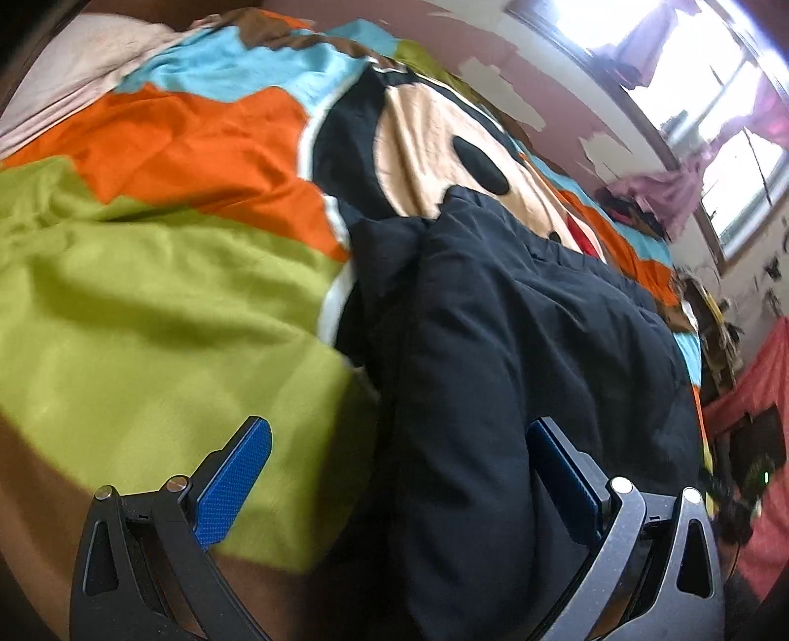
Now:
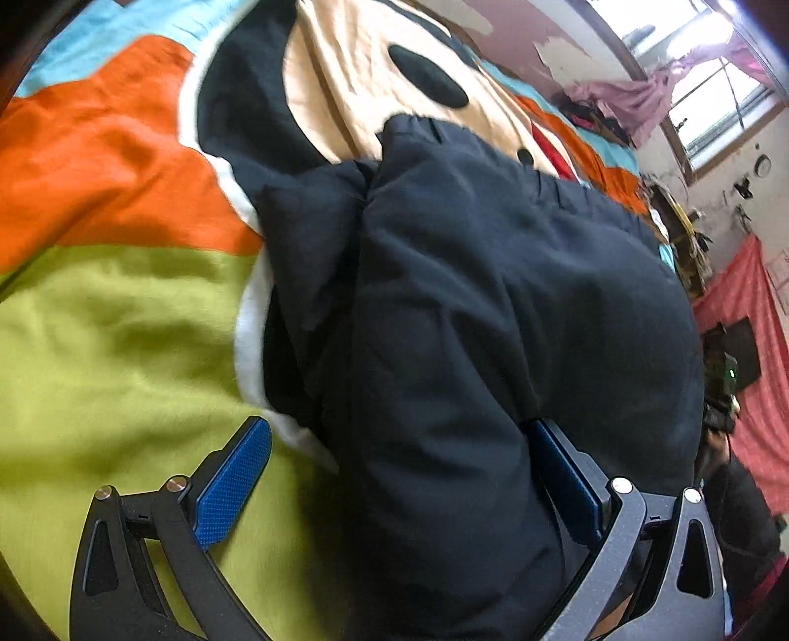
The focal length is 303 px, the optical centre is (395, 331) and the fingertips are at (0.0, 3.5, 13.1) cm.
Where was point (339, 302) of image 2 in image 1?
[401, 289]
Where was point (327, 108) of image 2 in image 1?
[403, 179]
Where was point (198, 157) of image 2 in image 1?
[314, 189]
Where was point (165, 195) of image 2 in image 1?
[289, 205]
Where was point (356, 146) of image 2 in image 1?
[421, 209]
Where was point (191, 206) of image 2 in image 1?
[306, 218]
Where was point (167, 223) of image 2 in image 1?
[289, 223]
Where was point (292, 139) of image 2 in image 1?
[376, 196]
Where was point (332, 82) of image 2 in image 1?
[408, 159]
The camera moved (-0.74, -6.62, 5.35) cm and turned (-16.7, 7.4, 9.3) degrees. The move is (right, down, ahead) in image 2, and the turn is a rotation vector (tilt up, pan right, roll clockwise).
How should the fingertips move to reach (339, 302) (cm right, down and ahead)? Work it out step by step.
In image 1: (401, 289)
Lens distortion: small
Corrected for the turn = (401, 289) rotated by (16.7, -7.4, -9.3) degrees = (345, 195)
Shift in y = 195 - 302 = -107 px
Pixels from centre = 195 - 331 = -136 px
Depth = (focal length * move down - pixels from centre * move ahead) / shift = (303 * (-6.62) - (-136) * 5.35) / (-107) = (-2005.86 - (-727.6)) / (-107) = -1278.26 / (-107) = 11.9 cm
Right of the camera = (x - centre x) * depth / focal length = (339 - 395) * 11.9 / 303 = -2.2 cm
Down from the camera = (y - centre y) * depth / focal length = (302 - 331) * 11.9 / 303 = -1.1 cm
Offset = (right, down, depth) - fingertips = (-2.2, -1.1, 11.9) - (0.0, 3.5, 13.1) = (-2.2, -4.6, -1.2) cm
Between the fingers? no
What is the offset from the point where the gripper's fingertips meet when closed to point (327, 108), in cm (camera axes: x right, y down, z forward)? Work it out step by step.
In image 1: (403, 179)
Lens distortion: too large to triangulate
Depth by eye ≈ 17.3 cm
Right of the camera ≈ -5.0 cm
Down from the camera ≈ -16.3 cm
Offset = (right, down, depth) - fingertips = (-5.0, -16.3, 17.3) - (0.0, 3.5, 13.1) = (-5.0, -19.8, 4.2) cm
Between the fingers? no
